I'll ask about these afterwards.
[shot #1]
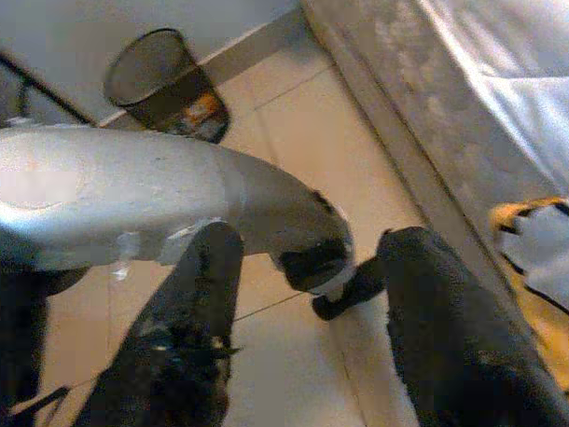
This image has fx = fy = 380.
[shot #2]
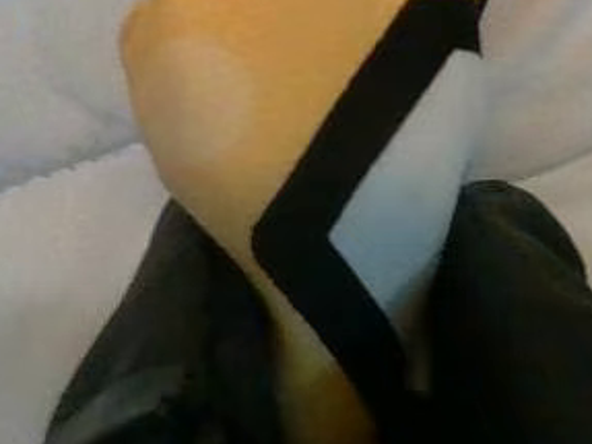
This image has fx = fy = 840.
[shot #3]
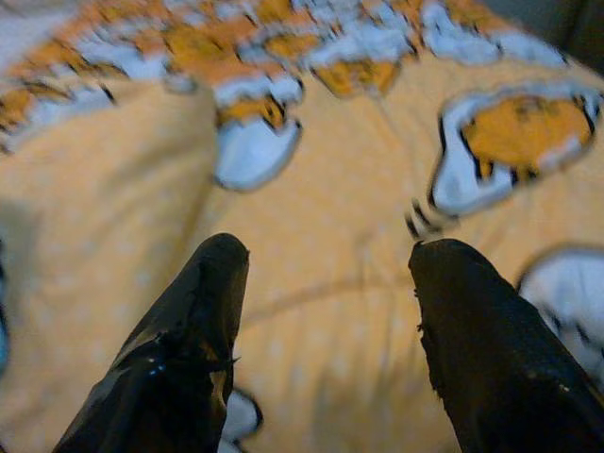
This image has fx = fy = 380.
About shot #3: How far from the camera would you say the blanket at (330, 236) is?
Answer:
33.2 centimeters
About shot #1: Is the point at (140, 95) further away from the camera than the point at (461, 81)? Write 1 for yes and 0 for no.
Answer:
1
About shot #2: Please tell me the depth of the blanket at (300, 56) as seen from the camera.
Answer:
6.8 centimeters
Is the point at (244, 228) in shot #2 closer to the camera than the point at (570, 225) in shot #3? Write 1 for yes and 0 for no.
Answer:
1
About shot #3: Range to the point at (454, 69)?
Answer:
54.7 centimeters
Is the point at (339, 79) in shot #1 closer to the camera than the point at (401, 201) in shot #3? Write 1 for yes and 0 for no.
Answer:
0
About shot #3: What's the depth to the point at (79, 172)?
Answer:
33.0 centimeters
